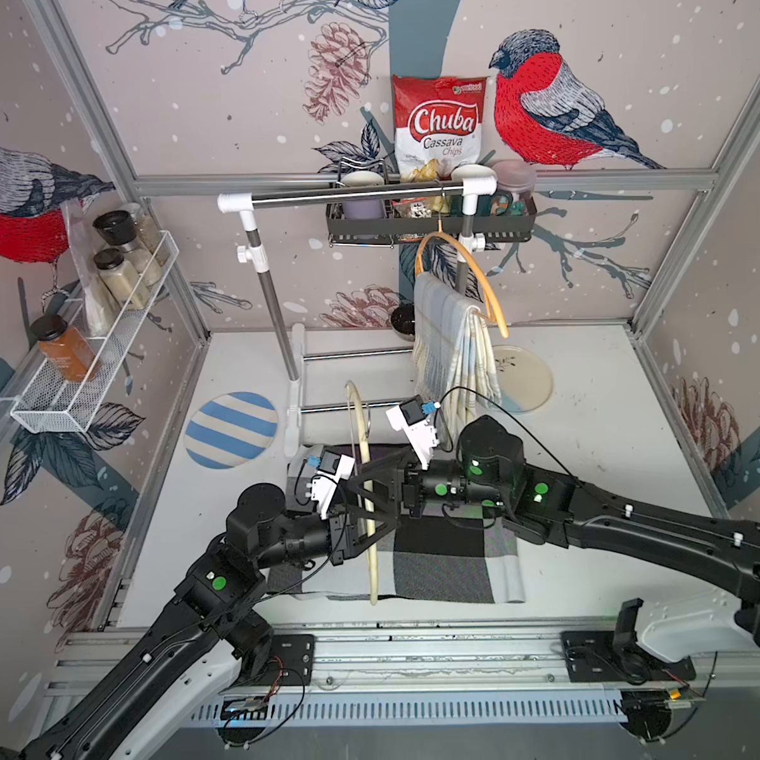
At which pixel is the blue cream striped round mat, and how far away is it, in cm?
(227, 430), 103.6 cm
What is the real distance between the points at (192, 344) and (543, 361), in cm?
94.1
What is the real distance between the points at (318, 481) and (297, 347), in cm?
56.7
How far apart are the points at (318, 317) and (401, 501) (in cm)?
77.9
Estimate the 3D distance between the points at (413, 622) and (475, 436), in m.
0.451
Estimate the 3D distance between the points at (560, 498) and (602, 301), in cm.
87.3
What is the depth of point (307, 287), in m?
1.192
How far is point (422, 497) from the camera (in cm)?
60.1
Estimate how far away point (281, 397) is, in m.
1.081
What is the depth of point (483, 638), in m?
0.777
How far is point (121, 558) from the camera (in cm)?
90.6
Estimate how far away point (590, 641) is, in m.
0.768
